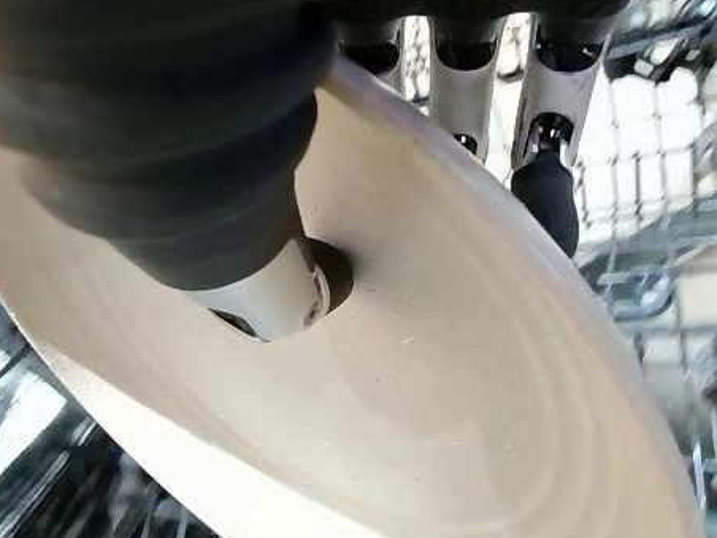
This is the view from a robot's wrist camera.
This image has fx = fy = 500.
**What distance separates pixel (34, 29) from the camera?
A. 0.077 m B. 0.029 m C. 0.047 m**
C

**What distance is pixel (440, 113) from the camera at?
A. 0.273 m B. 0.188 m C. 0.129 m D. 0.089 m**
C

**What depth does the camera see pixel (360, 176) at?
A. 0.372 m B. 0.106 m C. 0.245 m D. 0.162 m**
B

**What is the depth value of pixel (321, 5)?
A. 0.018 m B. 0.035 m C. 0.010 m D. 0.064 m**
D

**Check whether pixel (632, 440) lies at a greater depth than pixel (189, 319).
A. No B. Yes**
A

